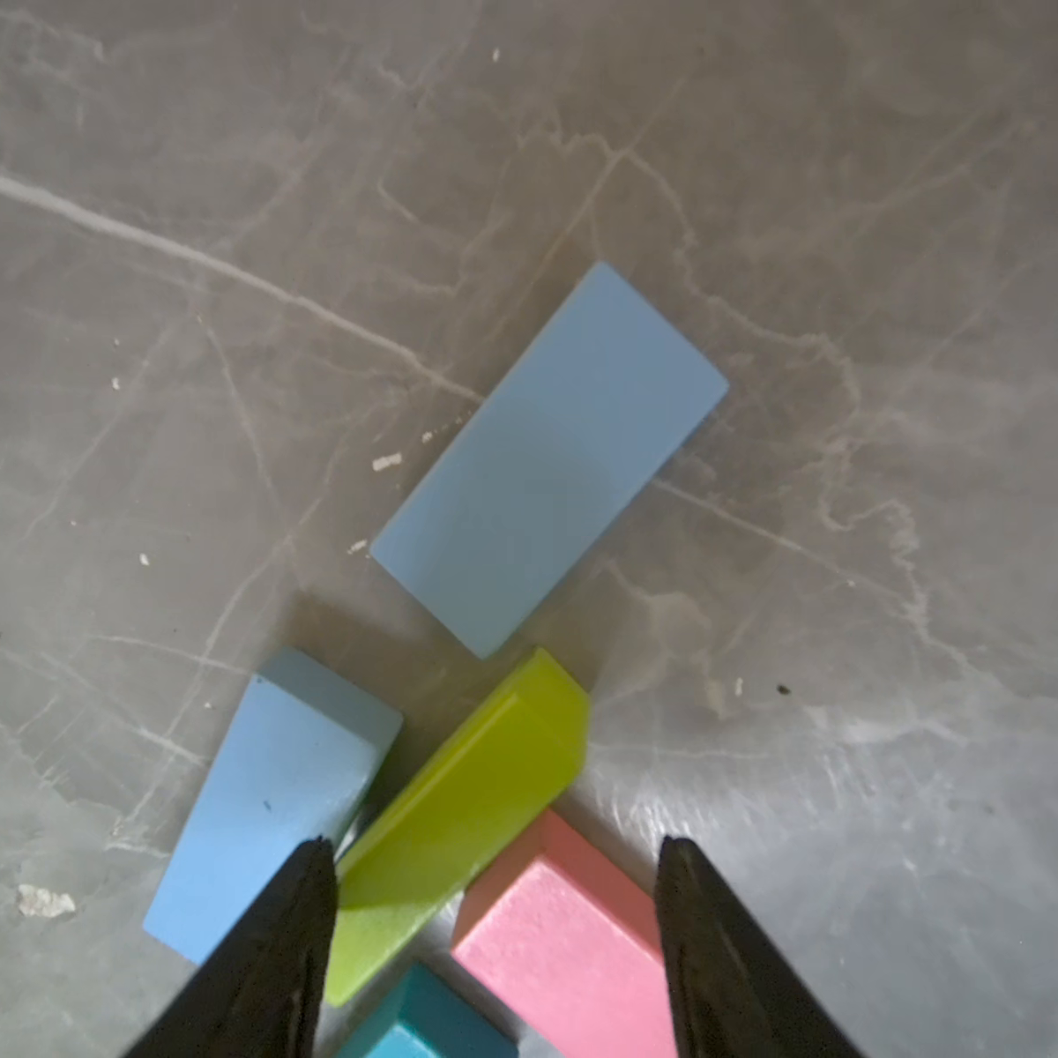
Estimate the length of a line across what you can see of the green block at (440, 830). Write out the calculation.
Real span ≈ 1.8 cm
Opposite edges: (402, 791), (480, 870)
Span in the image = √((480 - 402)² + (870 - 791)²) = 111 px
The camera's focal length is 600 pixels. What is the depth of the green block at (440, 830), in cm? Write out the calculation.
Depth = focal length × real span / span in the image = 600 × 1.8 / 111 = 9.7 cm
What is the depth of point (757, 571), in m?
0.11
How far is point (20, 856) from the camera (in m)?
0.14
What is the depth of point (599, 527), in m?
0.10
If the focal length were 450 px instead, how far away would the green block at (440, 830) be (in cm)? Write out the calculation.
Depth = focal length × real span / span in the image = 450 × 1.8 / 111 = 7.3 cm
